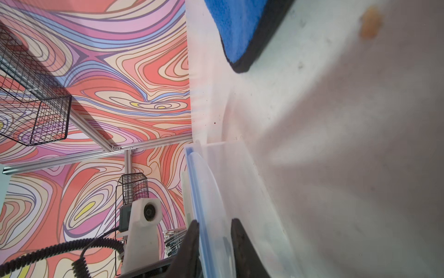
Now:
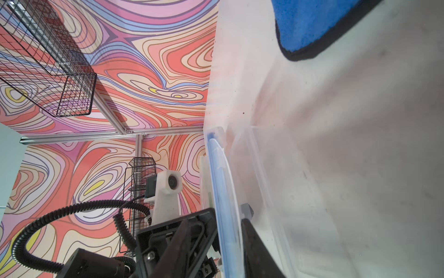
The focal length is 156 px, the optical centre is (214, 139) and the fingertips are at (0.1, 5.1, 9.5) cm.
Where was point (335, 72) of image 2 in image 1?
[270, 84]
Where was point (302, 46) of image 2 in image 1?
[237, 58]
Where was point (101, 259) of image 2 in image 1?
out of view
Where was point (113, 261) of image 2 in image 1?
out of view
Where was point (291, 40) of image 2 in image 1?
[232, 51]
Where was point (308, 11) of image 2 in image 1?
[237, 21]
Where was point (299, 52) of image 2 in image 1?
[237, 64]
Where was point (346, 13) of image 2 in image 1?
[256, 25]
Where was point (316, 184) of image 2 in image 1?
[272, 203]
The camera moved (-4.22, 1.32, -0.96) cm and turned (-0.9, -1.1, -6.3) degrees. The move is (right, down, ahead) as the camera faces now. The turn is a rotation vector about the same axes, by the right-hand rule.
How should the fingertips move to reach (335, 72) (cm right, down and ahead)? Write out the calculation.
Same point in image 1: (270, 84)
Lens distortion: small
With the camera's turn undone = (270, 84) rotated by (0.9, 1.1, 6.3) degrees = (280, 88)
Parallax in x = 280 − 335 = -55 px
Pixels from centre = 280 − 214 = 66 px
Depth = (focal length × move right − pixels from centre × move ahead) ÷ parallax = (156 × (-4.22) − 66 × (-0.96)) ÷ (-55) = (-658.32 − (-63.36)) ÷ (-55) = -594.96 ÷ (-55) = 10.8 cm
Right of the camera ≈ 8.4 cm
Down from the camera ≈ -4.4 cm
Offset = (right, down, depth) − fingertips = (8.4, -4.4, 10.8) − (0.1, 5.1, 9.5) = (8.3, -9.5, 1.3) cm
Would closing now pinch that exact spot? no
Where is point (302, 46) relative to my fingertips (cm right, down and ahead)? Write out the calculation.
Same point in image 1: (237, 58)
Lens distortion: small
With the camera's turn undone = (237, 58) rotated by (0.9, 1.1, 6.3) degrees = (249, 58)
Parallax in x = 249 − 302 = -53 px
Pixels from centre = 249 − 214 = 35 px
Depth = (focal length × move right − pixels from centre × move ahead) ÷ parallax = (156 × (-4.22) − 35 × (-0.96)) ÷ (-53) = (-658.32 − (-33.6)) ÷ (-53) = -624.72 ÷ (-53) = 11.8 cm
Right of the camera ≈ 6.7 cm
Down from the camera ≈ -6.6 cm
Offset = (right, down, depth) − fingertips = (6.7, -6.6, 11.8) − (0.1, 5.1, 9.5) = (6.6, -11.7, 2.3) cm
Would closing now pinch that exact spot? no
